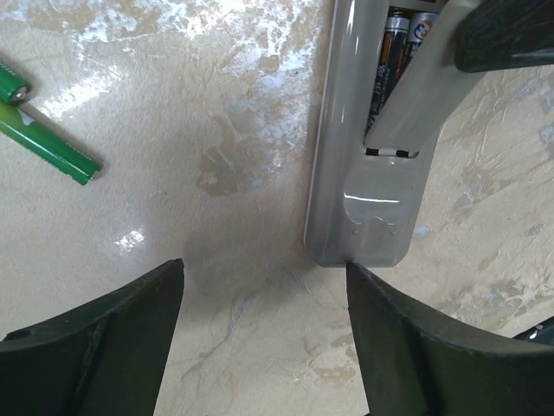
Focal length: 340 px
Depth of the surface at <454, 107> from the viewer?
Answer:
107 millimeters
Pick the farther one: the surface at <97, 68> or the surface at <221, 347>.
Answer:
the surface at <221, 347>
Is the surface at <282, 132> or the surface at <467, 183> the nearer one?
Answer:
the surface at <282, 132>
